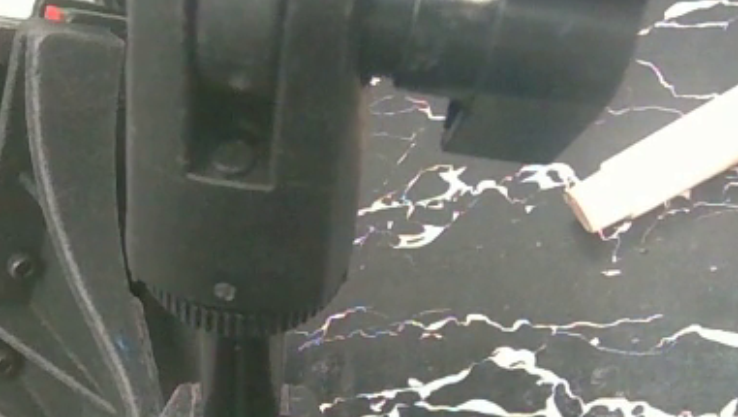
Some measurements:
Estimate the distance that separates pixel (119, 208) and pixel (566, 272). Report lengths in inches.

11.4 inches or so.

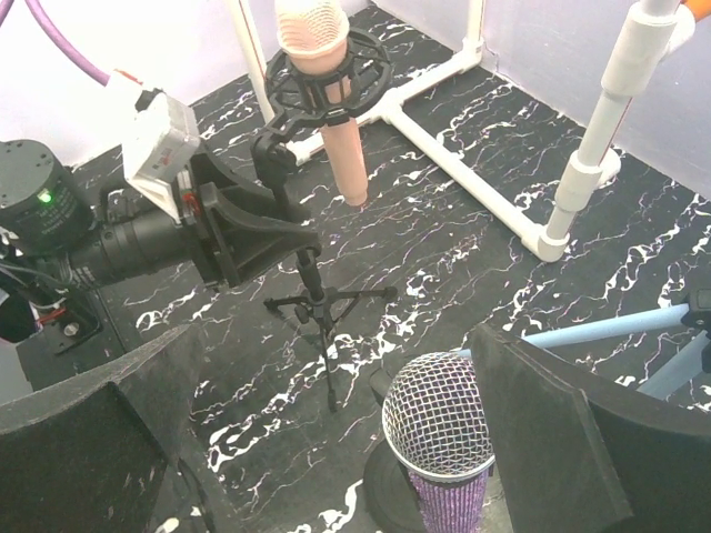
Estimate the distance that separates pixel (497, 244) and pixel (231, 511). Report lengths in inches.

17.8 inches or so.

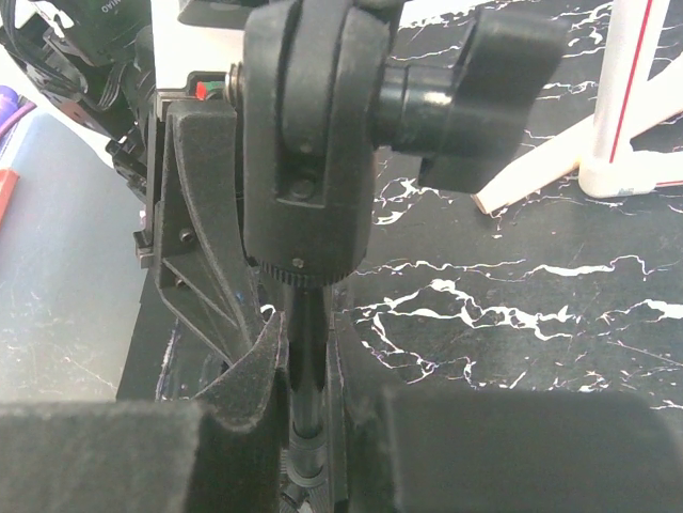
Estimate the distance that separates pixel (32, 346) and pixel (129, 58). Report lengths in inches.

18.8 inches or so.

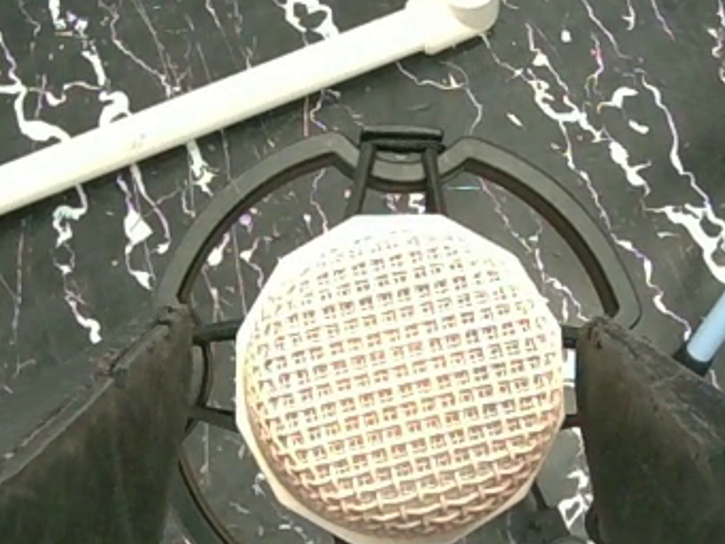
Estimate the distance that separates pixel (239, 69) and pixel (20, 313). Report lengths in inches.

7.3 inches or so.

